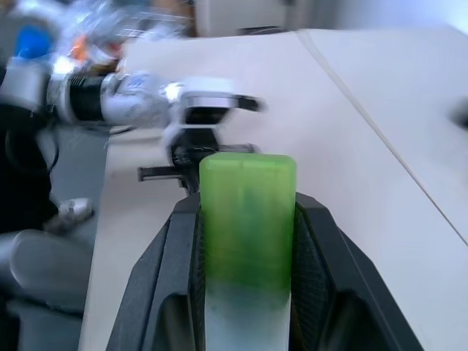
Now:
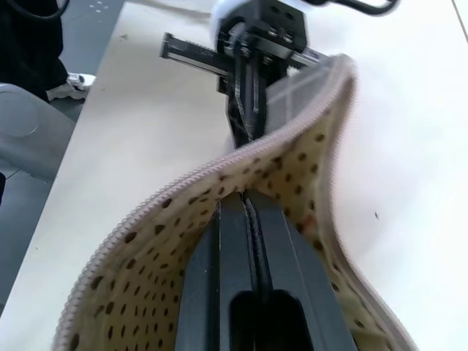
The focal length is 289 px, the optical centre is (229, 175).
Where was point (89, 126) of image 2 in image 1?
[102, 238]
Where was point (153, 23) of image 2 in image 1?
[132, 153]
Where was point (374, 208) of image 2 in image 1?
hidden
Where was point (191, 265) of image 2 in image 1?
on the gripper
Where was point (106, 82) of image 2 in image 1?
[108, 204]
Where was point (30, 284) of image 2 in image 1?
out of view
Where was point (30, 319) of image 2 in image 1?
out of view
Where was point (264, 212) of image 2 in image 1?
on the gripper
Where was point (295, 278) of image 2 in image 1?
on the gripper
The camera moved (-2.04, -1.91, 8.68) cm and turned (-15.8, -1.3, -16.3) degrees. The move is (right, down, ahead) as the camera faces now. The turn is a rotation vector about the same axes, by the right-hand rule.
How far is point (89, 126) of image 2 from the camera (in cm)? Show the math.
In image 1: (102, 238)
Lens distortion: small
Corrected for the turn = (102, 238) rotated by (15.8, 1.3, 16.3) degrees = (109, 122)
Shift in x = 109 - 89 = 20 px
Pixels from centre = 109 - 229 = -120 px
Depth = (focal length · move right - pixels from centre · move ahead) / shift = (289 · (-2.04) - (-120) · 8.68) / 20 = (-589.56 - (-1041.6)) / 20 = 452.04 / 20 = 22.6 cm
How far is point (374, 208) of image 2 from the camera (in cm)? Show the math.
In image 1: hidden, so can't triangulate
Depth ≈ 22.7 cm
